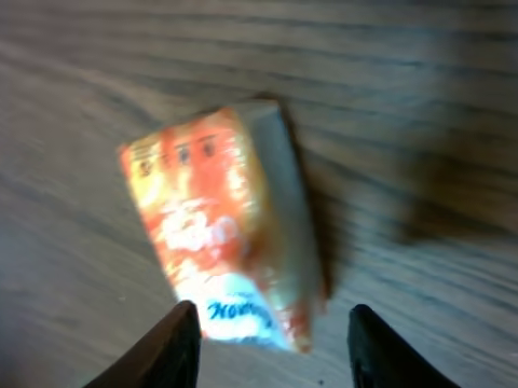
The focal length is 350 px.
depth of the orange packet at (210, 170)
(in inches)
I'd estimate 3.7 in.
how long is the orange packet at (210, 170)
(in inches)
That's around 2.8 in.
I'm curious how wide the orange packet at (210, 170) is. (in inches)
Roughly 2.0 in.
